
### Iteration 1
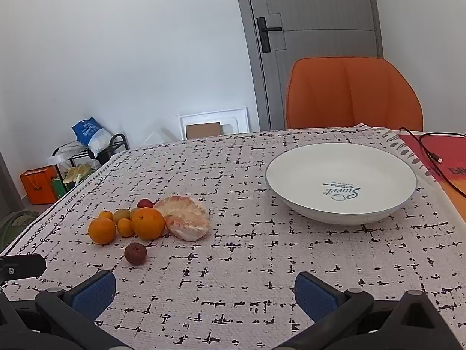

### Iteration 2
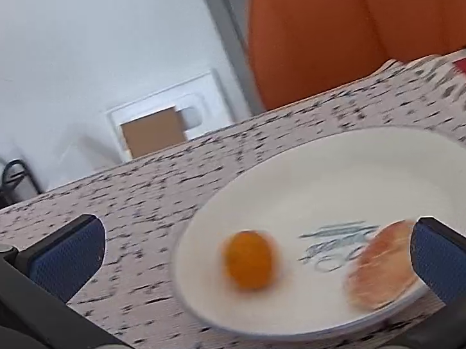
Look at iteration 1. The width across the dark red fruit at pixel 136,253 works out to 0.03 metres.
